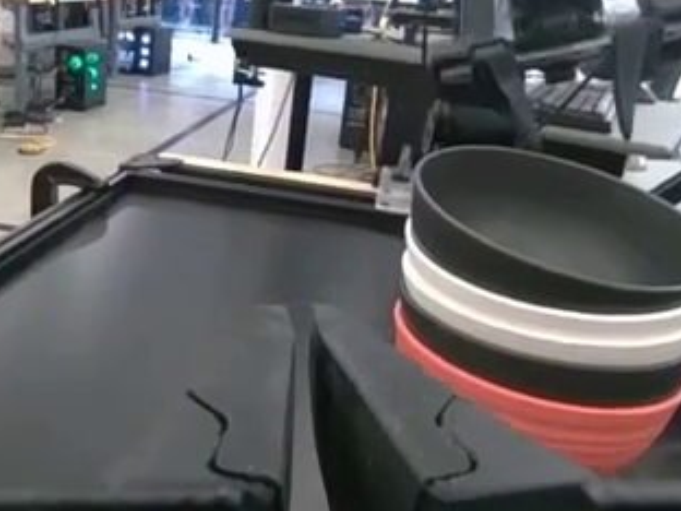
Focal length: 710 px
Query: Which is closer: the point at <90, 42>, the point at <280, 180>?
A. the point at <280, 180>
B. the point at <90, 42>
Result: A
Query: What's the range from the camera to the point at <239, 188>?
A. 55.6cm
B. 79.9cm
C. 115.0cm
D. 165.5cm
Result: B
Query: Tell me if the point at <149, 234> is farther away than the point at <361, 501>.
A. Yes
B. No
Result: A
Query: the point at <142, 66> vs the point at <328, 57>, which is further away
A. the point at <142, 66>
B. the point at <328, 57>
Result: A
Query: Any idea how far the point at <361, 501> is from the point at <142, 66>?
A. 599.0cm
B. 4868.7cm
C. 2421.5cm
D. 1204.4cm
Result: A
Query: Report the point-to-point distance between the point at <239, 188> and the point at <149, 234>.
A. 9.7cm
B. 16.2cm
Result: B
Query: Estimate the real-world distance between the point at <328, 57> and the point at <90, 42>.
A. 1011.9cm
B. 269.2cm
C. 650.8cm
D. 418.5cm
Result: D
